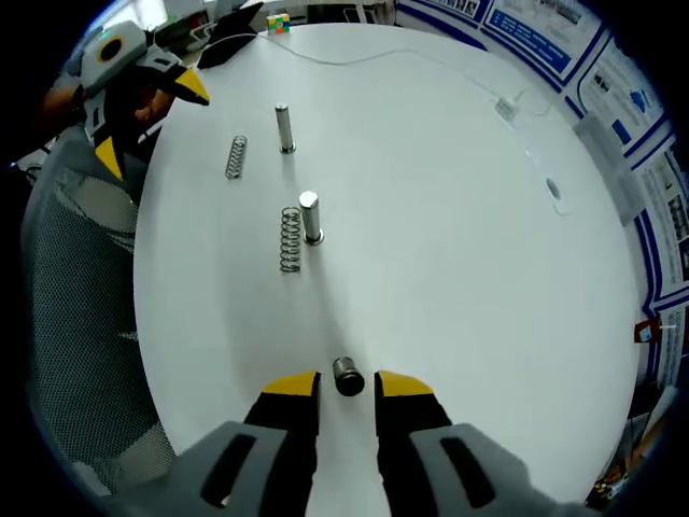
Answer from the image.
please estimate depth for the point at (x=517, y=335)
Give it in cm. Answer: 17.9 cm
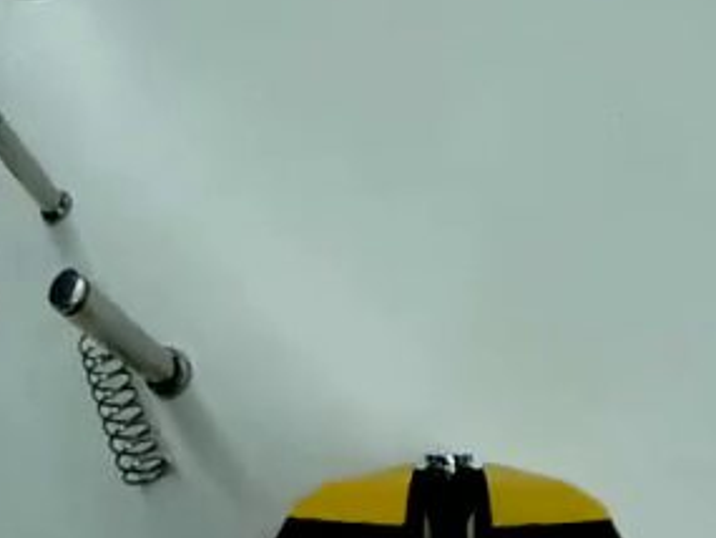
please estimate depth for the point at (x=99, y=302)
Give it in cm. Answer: 12.3 cm
